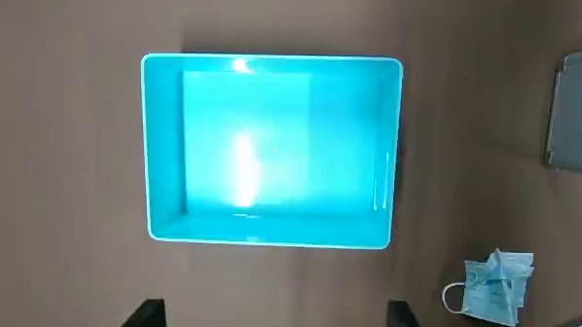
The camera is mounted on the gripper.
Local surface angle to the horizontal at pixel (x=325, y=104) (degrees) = 0
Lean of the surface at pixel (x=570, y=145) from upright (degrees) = 1
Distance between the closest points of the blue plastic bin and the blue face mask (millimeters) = 158
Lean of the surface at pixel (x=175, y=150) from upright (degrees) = 8
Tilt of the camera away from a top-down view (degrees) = 8
